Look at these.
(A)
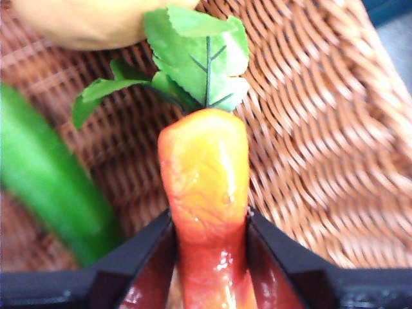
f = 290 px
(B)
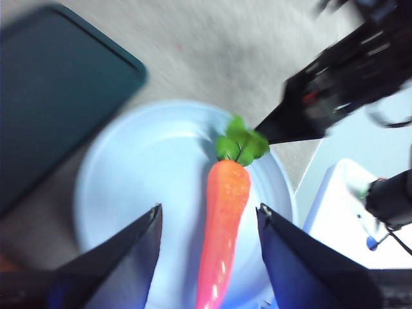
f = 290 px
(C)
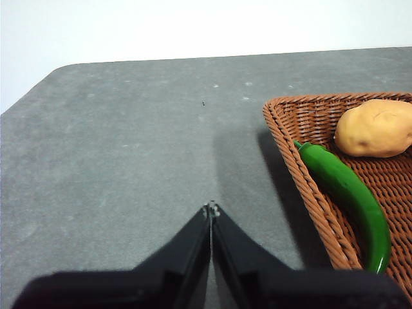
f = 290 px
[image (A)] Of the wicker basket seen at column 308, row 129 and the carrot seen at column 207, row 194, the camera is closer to the carrot.
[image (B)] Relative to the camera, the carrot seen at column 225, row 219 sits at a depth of 0.287 meters.
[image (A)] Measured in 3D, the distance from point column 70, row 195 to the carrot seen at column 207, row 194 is 0.068 meters.
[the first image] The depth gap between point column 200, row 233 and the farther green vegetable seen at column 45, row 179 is 0.028 meters.
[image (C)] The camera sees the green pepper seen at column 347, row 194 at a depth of 0.258 meters.
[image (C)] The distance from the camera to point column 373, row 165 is 0.325 meters.
